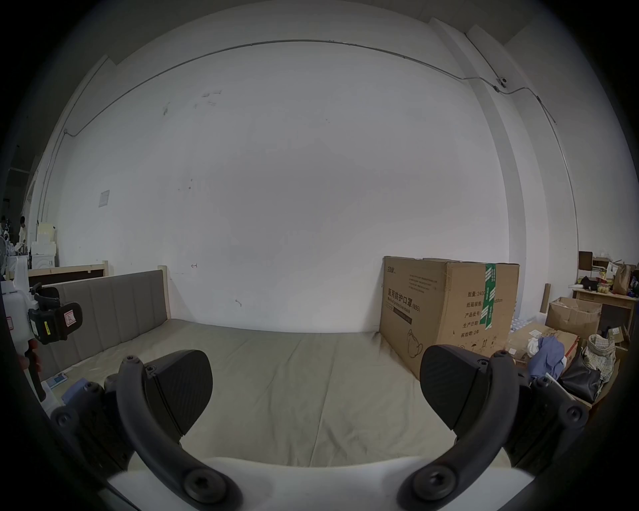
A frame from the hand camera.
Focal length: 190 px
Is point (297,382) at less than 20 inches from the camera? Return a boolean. false
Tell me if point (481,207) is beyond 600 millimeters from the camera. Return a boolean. true
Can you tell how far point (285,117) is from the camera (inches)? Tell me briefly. The z-distance from the camera to point (285,117) is 42.7 inches.
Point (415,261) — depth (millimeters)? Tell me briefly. From where the picture was taken, point (415,261) is about 768 millimeters away.
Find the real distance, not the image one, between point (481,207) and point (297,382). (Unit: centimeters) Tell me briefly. The 3D distance between point (481,207) and point (297,382) comes to 179.0 centimeters.
